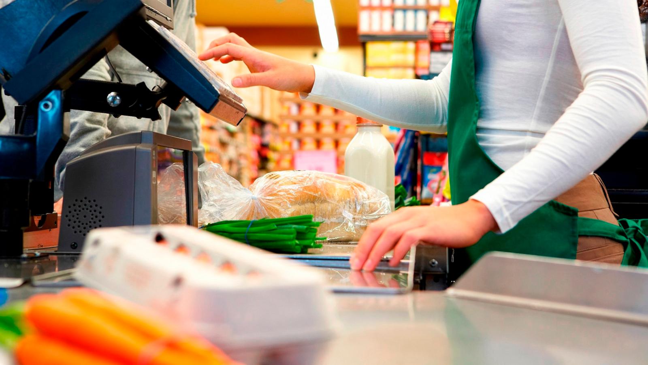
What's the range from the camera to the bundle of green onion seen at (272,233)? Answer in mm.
It's roughly 1354mm from the lens.
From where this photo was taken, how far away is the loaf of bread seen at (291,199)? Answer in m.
It's roughly 1.574m from the lens.
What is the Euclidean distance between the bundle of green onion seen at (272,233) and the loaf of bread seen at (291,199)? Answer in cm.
Close to 22.6cm.
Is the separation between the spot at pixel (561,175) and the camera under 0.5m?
No
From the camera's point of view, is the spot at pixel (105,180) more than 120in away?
No
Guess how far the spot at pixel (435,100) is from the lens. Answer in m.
Close to 1.723m.
